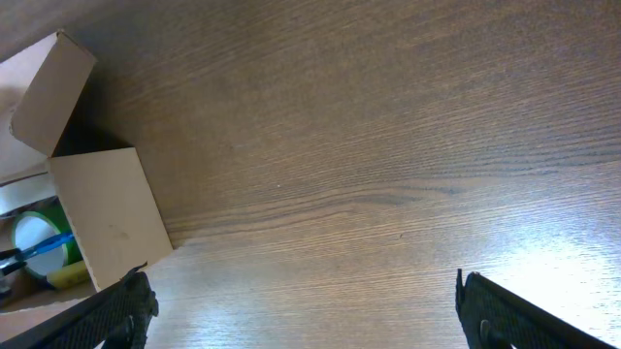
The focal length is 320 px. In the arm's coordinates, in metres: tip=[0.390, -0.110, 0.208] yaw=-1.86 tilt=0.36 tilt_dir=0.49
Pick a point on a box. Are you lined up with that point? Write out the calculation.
Box: pixel (100, 185)
Spot straight below the gripper: (366, 171)
Error right in the image ≈ -0.258 m
Error up in the image ≈ -0.018 m
Image right, in the arm's axes = (cos(yaw), sin(yaw)) = (cos(-1.86), sin(-1.86)) = (-0.285, -0.958)
Image up, in the arm's axes = (-sin(yaw), cos(yaw)) = (0.958, -0.285)
Move = error right × image right + error up × image up = -0.258 × (-0.285, -0.958) + (-0.018) × (0.958, -0.285) = (0.056, 0.252) m
Goal = tip + move = (0.390, -0.110) + (0.056, 0.252) = (0.446, 0.142) m
Length of the move = √(0.056² + 0.252²) = 0.258 m
Lined up (within 0.02 m)? 0.258 ≥ 0.02, so no
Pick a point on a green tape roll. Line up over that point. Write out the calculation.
Green tape roll: pixel (42, 223)
Spot straight below the gripper: (366, 171)
Error right in the image ≈ -0.365 m
Error up in the image ≈ -0.073 m
Image right, in the arm's axes = (cos(yaw), sin(yaw)) = (cos(-1.86), sin(-1.86)) = (-0.285, -0.958)
Image up, in the arm's axes = (-sin(yaw), cos(yaw)) = (0.958, -0.285)
Move = error right × image right + error up × image up = -0.365 × (-0.285, -0.958) + (-0.073) × (0.958, -0.285) = (0.034, 0.370) m
Goal = tip + move = (0.390, -0.110) + (0.034, 0.370) = (0.424, 0.260) m
Length of the move = √(0.034² + 0.370²) = 0.372 m
Lined up already (within 0.02 m)? 0.372 ≥ 0.02, so no
